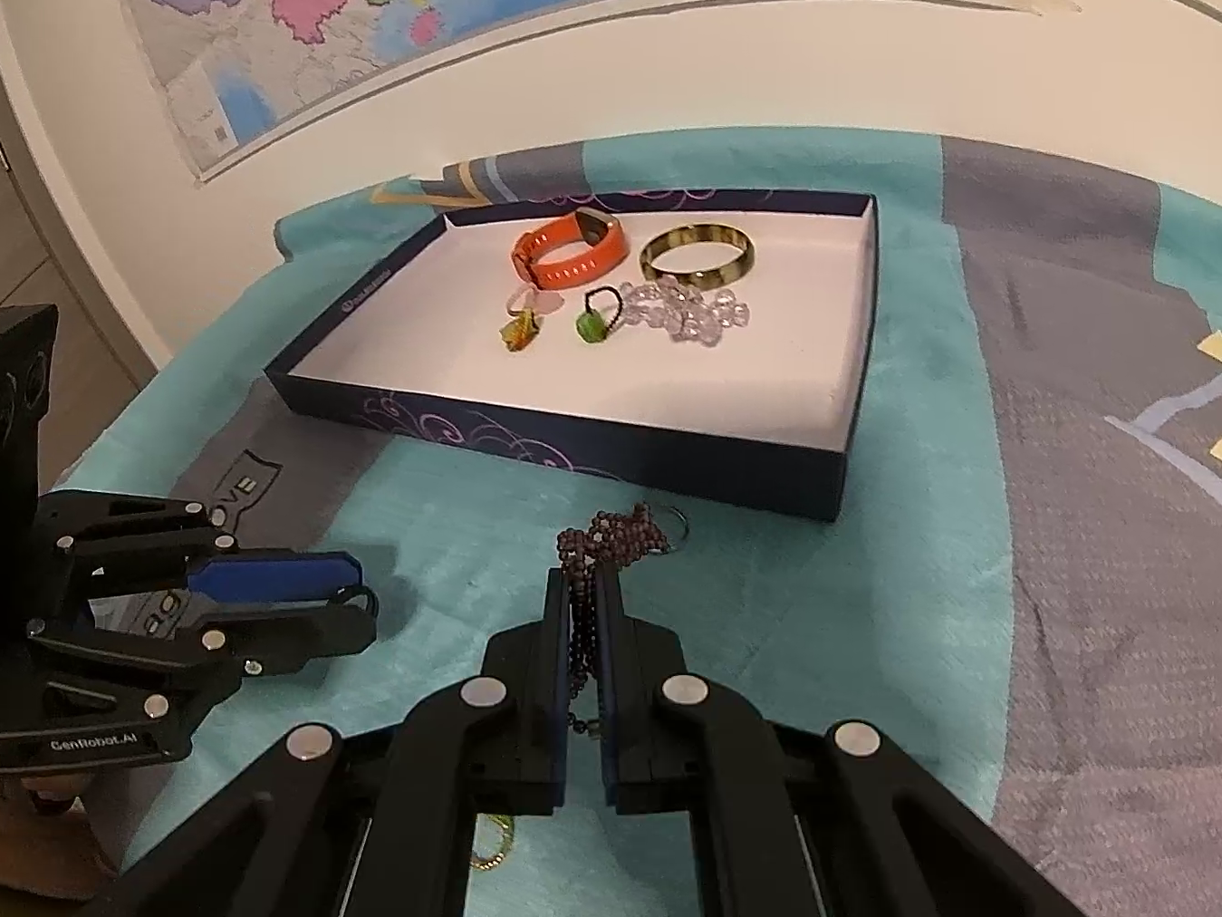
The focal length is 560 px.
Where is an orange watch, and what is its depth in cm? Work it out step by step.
Location: (591, 227)
Edge pixels: (519, 276), (622, 227)
Apparent size = √((622 - 519)² + (276 - 227)²) = 114 px
Physical size ≈ 6.3 cm
Depth = focal length × physical size / apparent size = 560 × 6.3 / 114 = 30.9 cm
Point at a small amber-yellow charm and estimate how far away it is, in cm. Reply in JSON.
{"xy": [520, 329], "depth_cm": 26.8}
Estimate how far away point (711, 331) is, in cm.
23.9
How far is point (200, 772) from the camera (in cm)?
14.8
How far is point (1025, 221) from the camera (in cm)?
24.4
